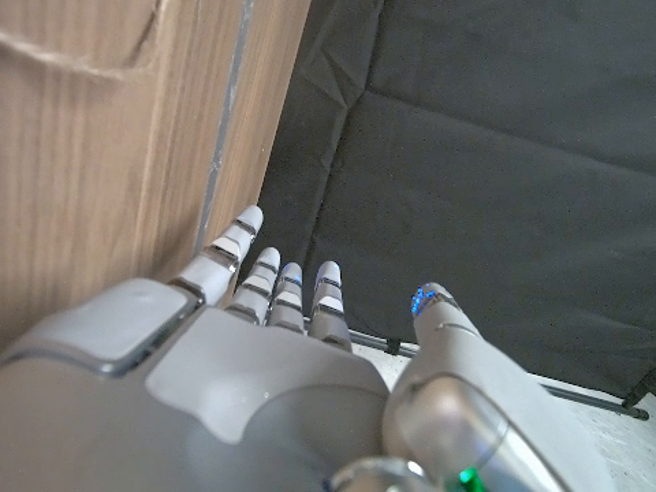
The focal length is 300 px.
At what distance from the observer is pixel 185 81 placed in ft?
0.441

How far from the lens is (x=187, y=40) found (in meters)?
0.126

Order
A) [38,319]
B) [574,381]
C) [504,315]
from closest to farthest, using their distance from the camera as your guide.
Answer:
1. [38,319]
2. [504,315]
3. [574,381]

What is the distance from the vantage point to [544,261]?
0.558 meters

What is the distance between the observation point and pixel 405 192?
506 millimetres

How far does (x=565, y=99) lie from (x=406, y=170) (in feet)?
0.755

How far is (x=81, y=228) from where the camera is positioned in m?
0.094

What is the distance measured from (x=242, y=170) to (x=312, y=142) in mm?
197

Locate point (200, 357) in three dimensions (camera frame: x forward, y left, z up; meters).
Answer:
(0.063, 0.028, -0.022)

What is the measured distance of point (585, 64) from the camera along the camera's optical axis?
447mm

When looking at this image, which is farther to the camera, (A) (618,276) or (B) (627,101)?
(A) (618,276)

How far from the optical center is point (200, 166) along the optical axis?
0.604 feet

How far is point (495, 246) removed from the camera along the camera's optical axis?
545 mm

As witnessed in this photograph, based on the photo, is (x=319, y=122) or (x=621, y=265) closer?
(x=319, y=122)

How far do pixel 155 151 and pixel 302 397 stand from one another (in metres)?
0.115

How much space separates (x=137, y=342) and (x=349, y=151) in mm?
453

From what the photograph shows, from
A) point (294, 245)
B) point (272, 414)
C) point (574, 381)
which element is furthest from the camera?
point (574, 381)

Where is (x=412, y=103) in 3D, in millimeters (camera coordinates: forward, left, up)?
(459, -120, 192)

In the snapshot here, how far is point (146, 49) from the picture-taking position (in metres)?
0.101

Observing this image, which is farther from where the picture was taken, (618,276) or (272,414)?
(618,276)

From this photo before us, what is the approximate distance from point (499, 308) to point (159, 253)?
60.4 centimetres

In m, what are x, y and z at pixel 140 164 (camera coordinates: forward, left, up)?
(0.118, 0.075, 0.030)

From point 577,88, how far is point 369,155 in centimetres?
29.5
